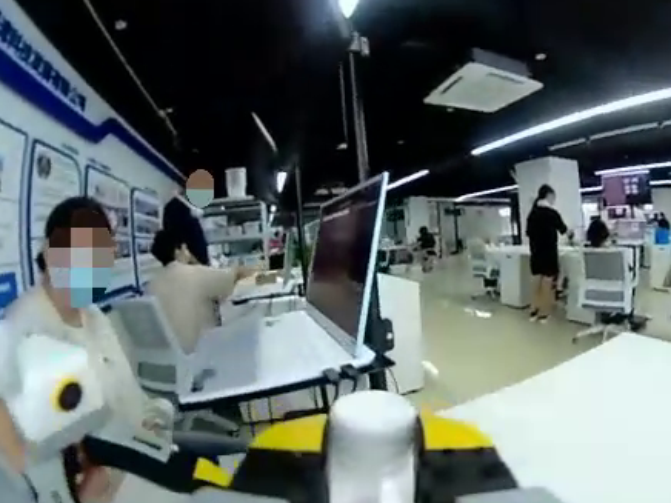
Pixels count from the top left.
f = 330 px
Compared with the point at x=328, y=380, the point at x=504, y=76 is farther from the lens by 6 feet.
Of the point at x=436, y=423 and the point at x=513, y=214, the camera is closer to the point at x=436, y=423.
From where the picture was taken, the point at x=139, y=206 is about 11 feet away.
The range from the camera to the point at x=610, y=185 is 8 feet.
